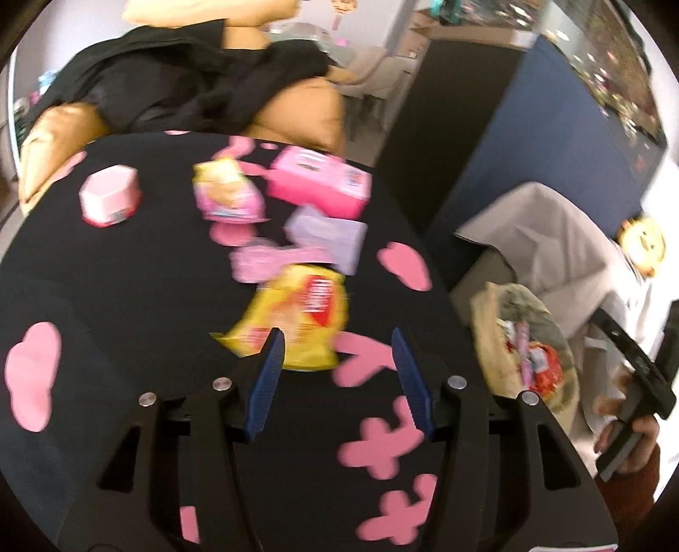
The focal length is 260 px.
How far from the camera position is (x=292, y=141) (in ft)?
1.496

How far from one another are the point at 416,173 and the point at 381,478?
614 mm

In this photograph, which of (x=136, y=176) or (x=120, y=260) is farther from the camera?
(x=136, y=176)

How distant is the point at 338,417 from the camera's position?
0.527 feet

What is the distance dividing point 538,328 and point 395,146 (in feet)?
2.073

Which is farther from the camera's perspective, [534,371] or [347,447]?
[534,371]

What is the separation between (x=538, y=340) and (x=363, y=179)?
1.268 feet

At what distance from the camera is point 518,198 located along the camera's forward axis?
1.391 ft

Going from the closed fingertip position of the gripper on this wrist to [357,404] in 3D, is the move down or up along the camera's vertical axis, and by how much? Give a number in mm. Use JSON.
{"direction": "down", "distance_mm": 62}

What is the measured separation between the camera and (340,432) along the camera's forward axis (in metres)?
0.154

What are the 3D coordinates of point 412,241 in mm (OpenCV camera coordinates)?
(103, -40, 343)

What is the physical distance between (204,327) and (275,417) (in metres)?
0.081

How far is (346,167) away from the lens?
1.036ft

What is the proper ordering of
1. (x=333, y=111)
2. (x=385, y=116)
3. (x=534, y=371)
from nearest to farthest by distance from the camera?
(x=534, y=371), (x=333, y=111), (x=385, y=116)

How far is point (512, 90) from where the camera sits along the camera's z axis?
27.7 centimetres

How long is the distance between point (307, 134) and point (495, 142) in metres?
0.343

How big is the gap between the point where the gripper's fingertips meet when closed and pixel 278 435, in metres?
0.079

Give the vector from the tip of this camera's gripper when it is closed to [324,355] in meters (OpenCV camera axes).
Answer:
(-0.007, 0.016, 0.021)

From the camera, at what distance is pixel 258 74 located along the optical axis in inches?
15.22

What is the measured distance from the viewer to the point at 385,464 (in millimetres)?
144

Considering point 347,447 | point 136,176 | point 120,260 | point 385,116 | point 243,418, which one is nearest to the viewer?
point 243,418

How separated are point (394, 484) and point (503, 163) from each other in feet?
1.691

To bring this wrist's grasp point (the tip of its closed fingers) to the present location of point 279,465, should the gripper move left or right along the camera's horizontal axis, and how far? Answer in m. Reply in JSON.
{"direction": "left", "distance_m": 0.035}

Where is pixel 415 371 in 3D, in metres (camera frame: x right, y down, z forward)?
(0.028, 0.036, 0.085)

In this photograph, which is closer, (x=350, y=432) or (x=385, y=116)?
(x=350, y=432)

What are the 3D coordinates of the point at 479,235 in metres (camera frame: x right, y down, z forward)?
(0.301, -0.075, 0.488)

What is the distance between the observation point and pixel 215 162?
273 millimetres
